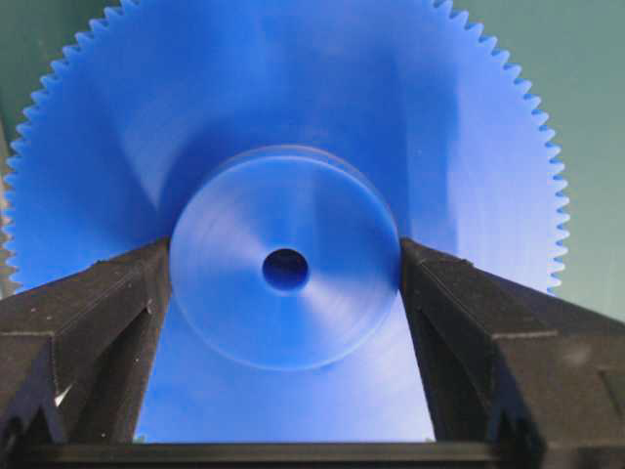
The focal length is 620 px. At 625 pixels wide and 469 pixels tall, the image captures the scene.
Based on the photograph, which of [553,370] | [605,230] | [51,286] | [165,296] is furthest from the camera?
[605,230]

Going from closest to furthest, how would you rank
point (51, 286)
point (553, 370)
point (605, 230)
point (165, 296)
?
point (553, 370), point (51, 286), point (165, 296), point (605, 230)

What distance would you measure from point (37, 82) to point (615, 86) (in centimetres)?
18.1

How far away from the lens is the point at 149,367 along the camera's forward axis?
0.146 m

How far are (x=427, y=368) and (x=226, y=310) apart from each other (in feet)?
0.182

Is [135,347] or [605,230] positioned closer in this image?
[135,347]

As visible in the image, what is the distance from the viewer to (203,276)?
16.0 centimetres

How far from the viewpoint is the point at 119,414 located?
0.419ft

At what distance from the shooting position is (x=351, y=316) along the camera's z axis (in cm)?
16.5

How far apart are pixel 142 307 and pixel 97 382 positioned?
0.060 feet

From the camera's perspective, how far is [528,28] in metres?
0.190

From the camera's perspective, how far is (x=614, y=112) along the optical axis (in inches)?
7.77

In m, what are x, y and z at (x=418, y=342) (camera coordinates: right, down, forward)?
(0.027, 0.026, 0.142)

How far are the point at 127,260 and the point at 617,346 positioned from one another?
0.100 metres

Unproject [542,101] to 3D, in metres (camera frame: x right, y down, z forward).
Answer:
(0.076, -0.041, 0.196)

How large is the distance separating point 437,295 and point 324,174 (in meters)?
0.044

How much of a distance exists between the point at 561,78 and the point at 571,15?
0.019 metres

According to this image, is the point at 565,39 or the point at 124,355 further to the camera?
the point at 565,39

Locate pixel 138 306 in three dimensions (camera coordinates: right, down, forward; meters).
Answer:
(-0.035, 0.016, 0.135)

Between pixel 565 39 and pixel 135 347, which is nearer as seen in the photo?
pixel 135 347

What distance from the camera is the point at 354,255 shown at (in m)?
0.159

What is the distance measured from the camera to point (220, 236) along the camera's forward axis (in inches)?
6.17

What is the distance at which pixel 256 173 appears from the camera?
151 millimetres
